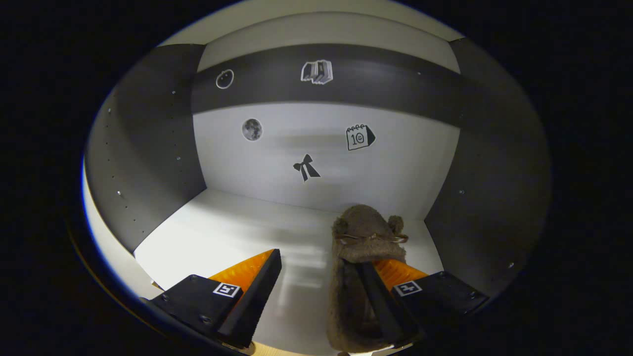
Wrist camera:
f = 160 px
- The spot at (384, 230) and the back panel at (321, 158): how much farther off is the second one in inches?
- 4.0 inches
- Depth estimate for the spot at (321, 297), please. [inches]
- 5.1 inches
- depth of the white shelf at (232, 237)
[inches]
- 8.1 inches
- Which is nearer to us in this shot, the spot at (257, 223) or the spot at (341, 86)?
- the spot at (341, 86)
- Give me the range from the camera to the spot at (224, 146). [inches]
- 10.1 inches
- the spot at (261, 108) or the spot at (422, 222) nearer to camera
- the spot at (261, 108)
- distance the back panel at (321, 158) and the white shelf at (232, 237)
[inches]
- 7.8 inches
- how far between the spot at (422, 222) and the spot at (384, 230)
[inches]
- 7.4 inches
